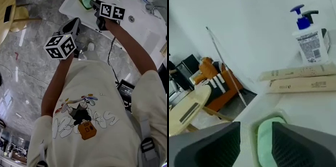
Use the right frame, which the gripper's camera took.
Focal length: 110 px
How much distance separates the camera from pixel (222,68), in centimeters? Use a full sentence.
From the lens, pixel (222,68) is about 159.0 cm away.

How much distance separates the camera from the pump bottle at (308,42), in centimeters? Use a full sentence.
From the lens, the pump bottle at (308,42) is about 23.4 cm away.

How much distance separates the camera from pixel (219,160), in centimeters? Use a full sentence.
From the lens, pixel (219,160) is about 7.5 cm away.

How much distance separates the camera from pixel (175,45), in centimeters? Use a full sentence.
From the lens, pixel (175,45) is about 288.1 cm away.

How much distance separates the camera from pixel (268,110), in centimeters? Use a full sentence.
From the lens, pixel (268,110) is about 24.6 cm away.

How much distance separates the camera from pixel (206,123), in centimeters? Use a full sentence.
From the lens, pixel (206,123) is about 184.0 cm away.

